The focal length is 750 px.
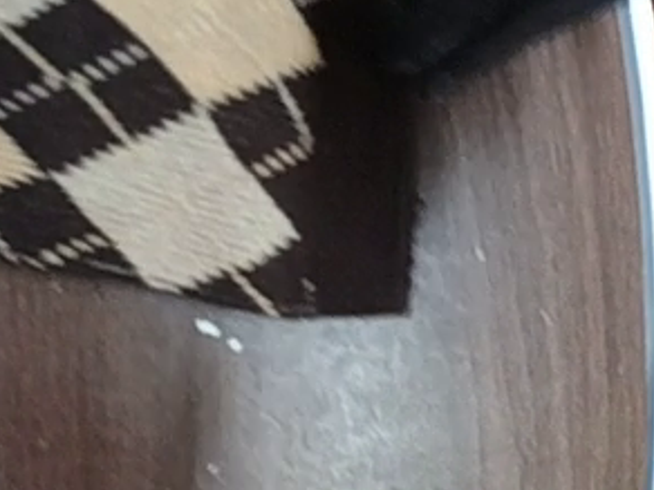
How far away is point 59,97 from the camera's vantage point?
14.8cm

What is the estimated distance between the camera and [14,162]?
145 mm

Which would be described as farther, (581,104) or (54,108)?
(581,104)

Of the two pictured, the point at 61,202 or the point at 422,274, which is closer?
the point at 61,202

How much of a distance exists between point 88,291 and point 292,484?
64 mm

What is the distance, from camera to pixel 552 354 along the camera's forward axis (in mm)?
195

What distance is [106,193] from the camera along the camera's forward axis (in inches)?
5.96

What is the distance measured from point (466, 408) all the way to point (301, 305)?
0.169 feet

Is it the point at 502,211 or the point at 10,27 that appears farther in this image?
the point at 502,211

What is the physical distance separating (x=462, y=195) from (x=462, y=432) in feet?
0.19

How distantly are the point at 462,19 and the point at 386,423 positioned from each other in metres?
0.09

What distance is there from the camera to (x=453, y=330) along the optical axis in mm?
184

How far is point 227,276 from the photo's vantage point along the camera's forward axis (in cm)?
16.3

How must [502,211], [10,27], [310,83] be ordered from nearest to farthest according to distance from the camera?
[10,27] → [310,83] → [502,211]

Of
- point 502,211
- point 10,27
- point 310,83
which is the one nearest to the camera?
point 10,27

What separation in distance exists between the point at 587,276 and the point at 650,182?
36 mm

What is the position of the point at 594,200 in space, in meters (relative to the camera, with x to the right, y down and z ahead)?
(0.074, -0.011, 0.201)

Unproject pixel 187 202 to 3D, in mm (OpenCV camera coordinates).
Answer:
(-30, -9, 157)

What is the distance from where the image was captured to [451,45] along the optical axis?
160 millimetres

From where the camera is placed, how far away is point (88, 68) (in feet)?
0.49

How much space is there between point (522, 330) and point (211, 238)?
0.279 feet

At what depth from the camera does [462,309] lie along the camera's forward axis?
0.608ft

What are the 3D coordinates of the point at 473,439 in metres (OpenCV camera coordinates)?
(0.038, 0.050, 0.186)
